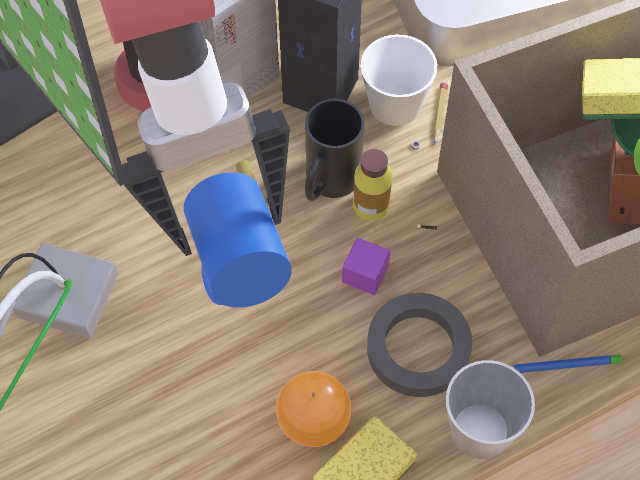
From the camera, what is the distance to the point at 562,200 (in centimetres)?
144.9

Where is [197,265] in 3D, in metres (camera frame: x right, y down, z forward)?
(-0.141, 0.029, 1.412)

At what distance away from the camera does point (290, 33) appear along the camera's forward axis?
138.6 centimetres

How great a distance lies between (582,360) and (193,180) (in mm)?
497

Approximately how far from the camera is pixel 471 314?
54.43 inches

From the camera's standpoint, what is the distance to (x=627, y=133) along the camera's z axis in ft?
4.396

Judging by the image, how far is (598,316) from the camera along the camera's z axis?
1.323 m

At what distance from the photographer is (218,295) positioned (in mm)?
1086

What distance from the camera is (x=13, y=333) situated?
1372mm

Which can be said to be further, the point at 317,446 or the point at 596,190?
the point at 596,190

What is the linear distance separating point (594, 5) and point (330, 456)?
65.3 cm

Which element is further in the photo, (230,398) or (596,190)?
(596,190)

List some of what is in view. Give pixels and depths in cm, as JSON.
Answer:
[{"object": "bottle", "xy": [372, 185], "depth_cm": 137.4}, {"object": "pencil", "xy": [440, 110], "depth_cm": 150.1}]

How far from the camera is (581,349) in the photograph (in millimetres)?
1362

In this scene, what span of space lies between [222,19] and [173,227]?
373 mm

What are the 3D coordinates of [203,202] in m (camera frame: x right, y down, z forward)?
(-0.105, -0.034, 1.105)

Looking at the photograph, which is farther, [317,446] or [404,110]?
[404,110]

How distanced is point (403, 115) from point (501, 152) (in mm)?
255
